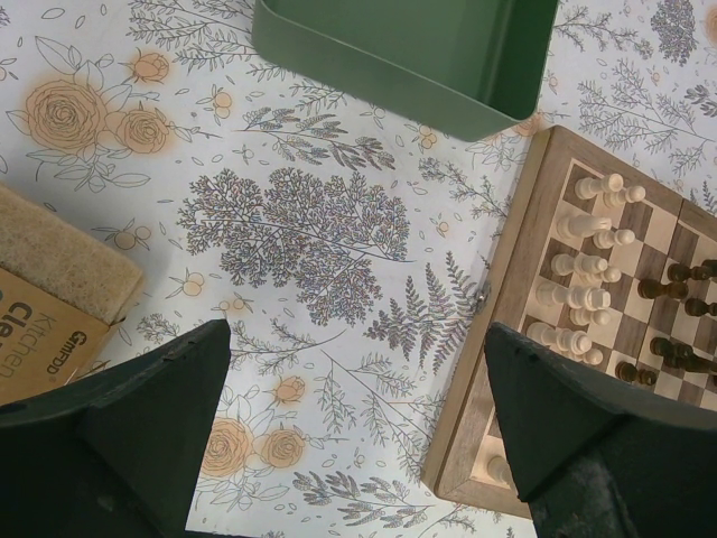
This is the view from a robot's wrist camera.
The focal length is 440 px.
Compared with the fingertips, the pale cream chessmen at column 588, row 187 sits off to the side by 17.4 centimetres to the right.
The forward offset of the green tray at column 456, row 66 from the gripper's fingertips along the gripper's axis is 24.7 centimetres.
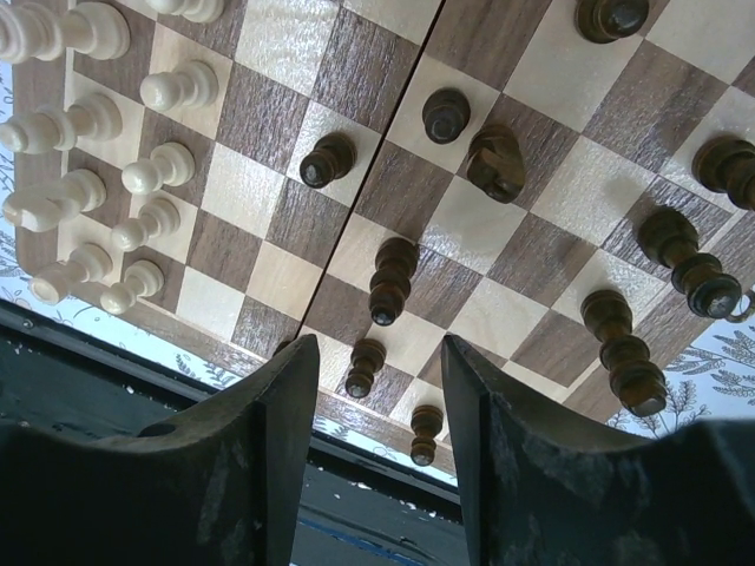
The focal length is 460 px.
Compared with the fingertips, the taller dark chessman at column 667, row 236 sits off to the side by 9.5 centimetres to the right.
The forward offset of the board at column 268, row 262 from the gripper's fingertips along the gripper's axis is 5.5 centimetres.
